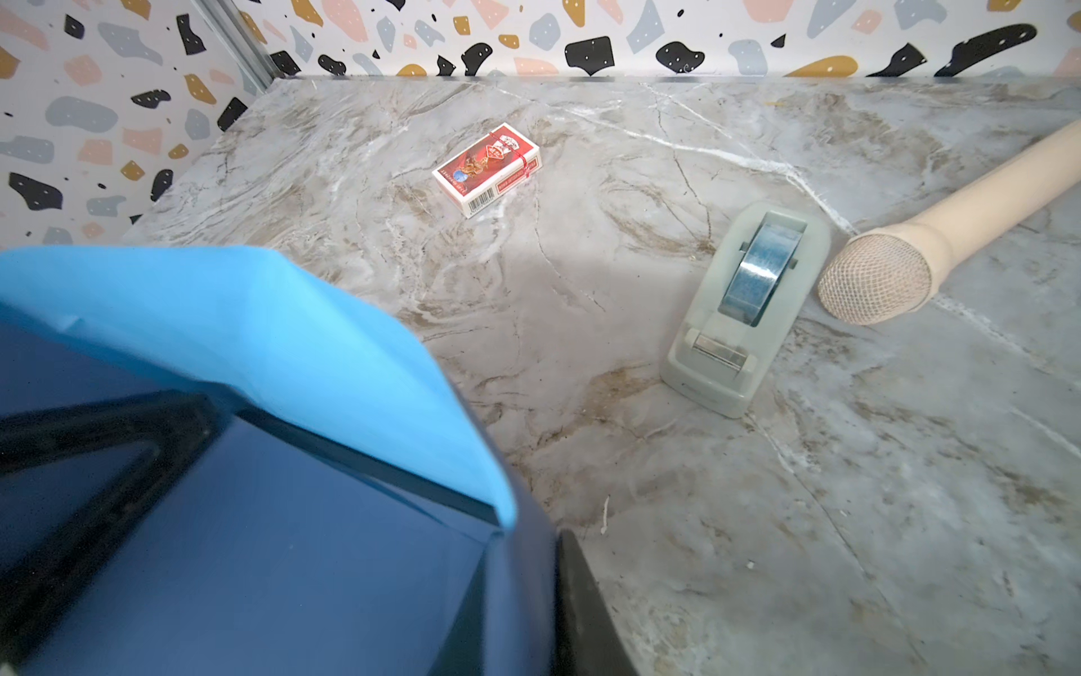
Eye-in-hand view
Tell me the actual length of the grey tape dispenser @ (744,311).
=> I make the grey tape dispenser @ (744,311) about 4.7 inches.
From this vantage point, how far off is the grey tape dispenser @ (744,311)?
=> 8.4 inches.
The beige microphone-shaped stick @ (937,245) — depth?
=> That's 8.0 inches.
